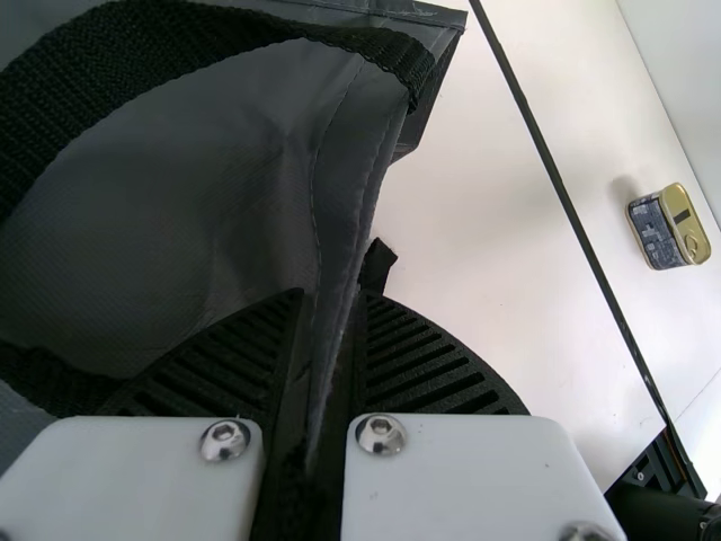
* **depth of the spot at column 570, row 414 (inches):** 16.8
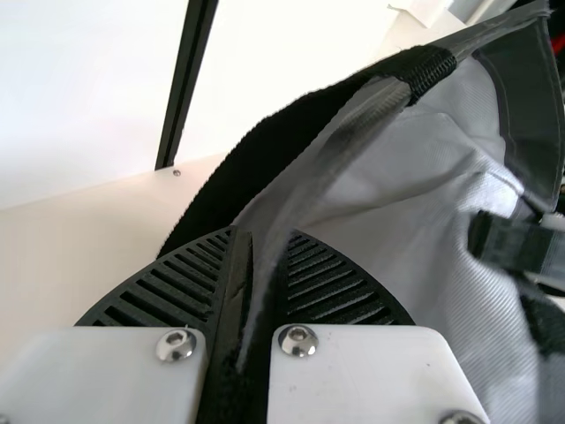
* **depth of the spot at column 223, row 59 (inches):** 21.4
